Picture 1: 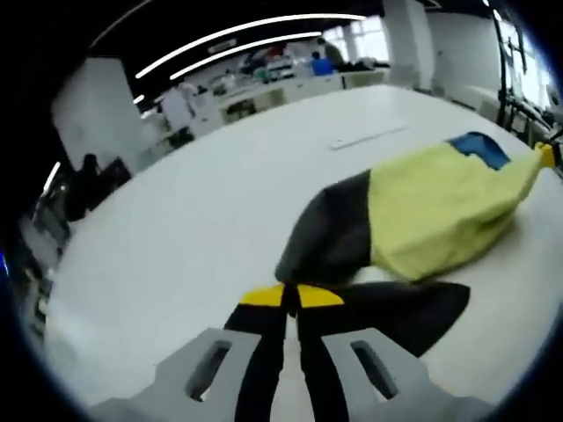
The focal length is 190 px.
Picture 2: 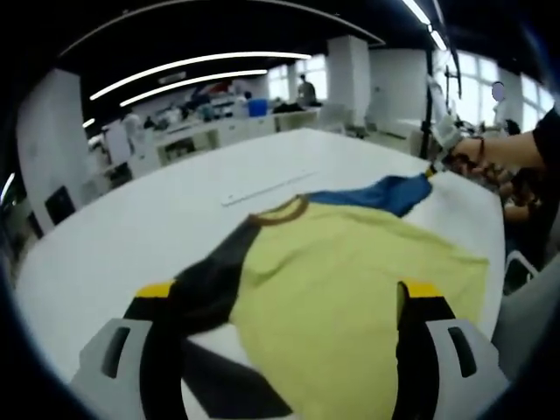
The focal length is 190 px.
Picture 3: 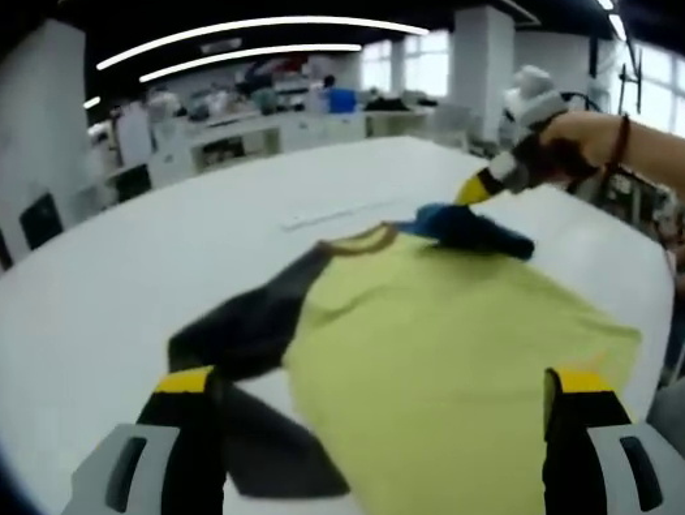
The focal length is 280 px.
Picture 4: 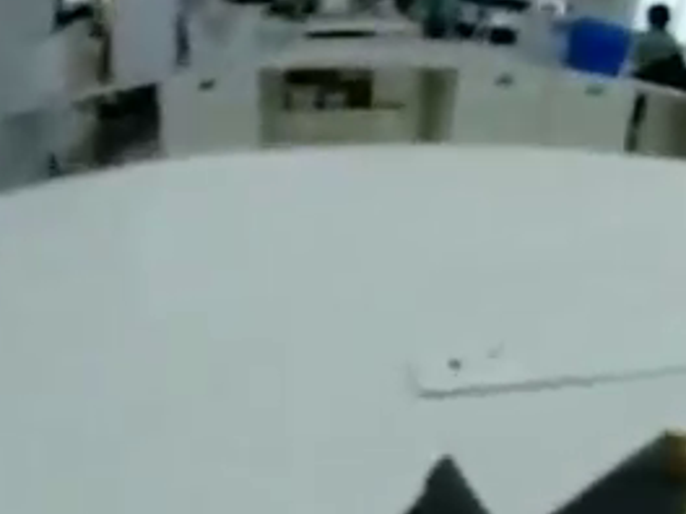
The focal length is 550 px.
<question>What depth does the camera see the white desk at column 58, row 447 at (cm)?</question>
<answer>approximately 33.4 cm</answer>
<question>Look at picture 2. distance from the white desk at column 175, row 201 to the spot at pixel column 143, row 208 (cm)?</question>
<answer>approximately 12.6 cm</answer>
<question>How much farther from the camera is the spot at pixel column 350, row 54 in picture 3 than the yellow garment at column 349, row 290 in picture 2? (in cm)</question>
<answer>522.7 cm</answer>
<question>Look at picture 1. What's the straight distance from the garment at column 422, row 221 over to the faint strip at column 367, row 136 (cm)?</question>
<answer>approximately 26.6 cm</answer>
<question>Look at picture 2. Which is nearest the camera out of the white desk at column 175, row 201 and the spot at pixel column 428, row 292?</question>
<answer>the spot at pixel column 428, row 292</answer>
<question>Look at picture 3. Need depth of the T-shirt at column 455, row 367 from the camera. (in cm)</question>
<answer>approximately 23.0 cm</answer>
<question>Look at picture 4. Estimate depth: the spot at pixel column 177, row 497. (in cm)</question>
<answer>approximately 29.3 cm</answer>
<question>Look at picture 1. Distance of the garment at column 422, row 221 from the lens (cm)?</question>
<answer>approximately 18.1 cm</answer>
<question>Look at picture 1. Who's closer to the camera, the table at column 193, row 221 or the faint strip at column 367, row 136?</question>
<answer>the table</answer>
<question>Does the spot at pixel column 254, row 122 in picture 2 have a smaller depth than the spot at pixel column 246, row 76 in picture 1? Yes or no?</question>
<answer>yes</answer>
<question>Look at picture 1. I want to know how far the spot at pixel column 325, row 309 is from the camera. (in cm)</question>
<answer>approximately 7.7 cm</answer>
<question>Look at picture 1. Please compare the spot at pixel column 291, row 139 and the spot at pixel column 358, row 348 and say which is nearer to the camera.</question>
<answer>the spot at pixel column 358, row 348</answer>
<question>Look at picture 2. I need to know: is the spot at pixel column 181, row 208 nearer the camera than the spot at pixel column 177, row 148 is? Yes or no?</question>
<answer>yes</answer>
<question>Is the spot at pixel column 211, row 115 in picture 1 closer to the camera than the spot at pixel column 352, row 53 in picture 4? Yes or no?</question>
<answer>yes</answer>
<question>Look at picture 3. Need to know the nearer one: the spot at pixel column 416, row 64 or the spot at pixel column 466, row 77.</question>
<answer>the spot at pixel column 466, row 77</answer>
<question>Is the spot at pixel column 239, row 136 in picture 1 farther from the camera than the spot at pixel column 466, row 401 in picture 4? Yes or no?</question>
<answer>yes</answer>
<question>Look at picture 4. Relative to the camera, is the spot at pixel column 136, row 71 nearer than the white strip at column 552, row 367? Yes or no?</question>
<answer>no</answer>
